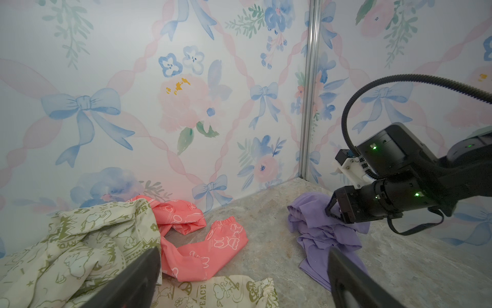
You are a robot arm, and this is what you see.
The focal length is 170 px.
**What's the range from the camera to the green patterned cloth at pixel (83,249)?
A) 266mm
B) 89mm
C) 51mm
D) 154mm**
A)

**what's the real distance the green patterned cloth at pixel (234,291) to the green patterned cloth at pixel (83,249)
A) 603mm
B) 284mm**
B)

